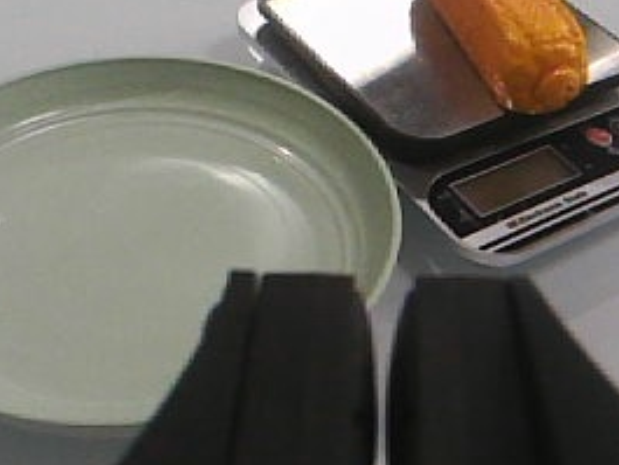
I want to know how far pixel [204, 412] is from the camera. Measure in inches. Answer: It's roughly 3.6 in from the lens.
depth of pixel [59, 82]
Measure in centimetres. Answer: Maybe 49.7 cm.
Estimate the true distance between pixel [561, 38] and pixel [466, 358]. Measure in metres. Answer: Approximately 0.371 m.
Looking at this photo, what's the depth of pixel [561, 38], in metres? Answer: Roughly 0.449 m.
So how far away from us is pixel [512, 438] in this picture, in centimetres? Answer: It's 9.1 cm away.
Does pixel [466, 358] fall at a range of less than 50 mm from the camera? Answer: No
